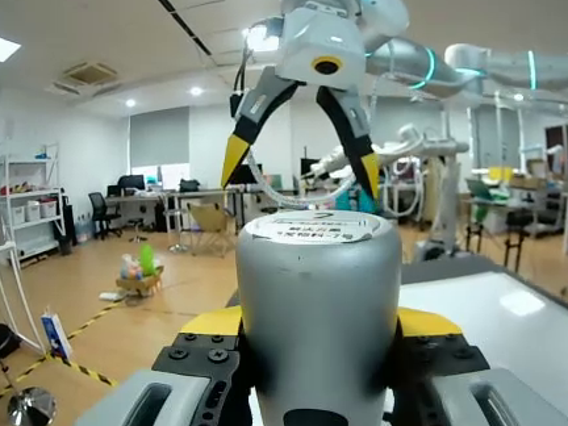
What is the distance between the spot at pixel <134, 358> and the spot at pixel <535, 88>, measured point to point?
Options: 3 ft | 7 ft | 2 ft | 4 ft
=> 7 ft
What is the distance between the spot at pixel <435, 232> and the spot at pixel <120, 364>, measured point to point?
Options: 4 ft | 8 ft
=> 8 ft
What is the distance between the spot at pixel <470, 331> and the spot at pixel <161, 249>, measured point to point?
Options: 6 ft | 14 ft
=> 14 ft
Find the distance between the spot at pixel <120, 364> and the camera. In feet, please. No need to be exact.
=> 4 ft
How far away from the viewer does the spot at pixel <196, 238> sit?
Options: 7 ft | 14 ft
=> 14 ft
distance camera the spot at pixel <435, 232>
Options: 4 ft | 3 ft | 7 ft | 11 ft
=> 7 ft
depth of the spot at pixel <470, 331>
In feet, please. No need to be exact.
=> 1 ft
quick check: the spot at pixel <161, 249> or the spot at pixel <535, 88> closer to cam?
Options: the spot at pixel <161, 249> | the spot at pixel <535, 88>
=> the spot at pixel <535, 88>
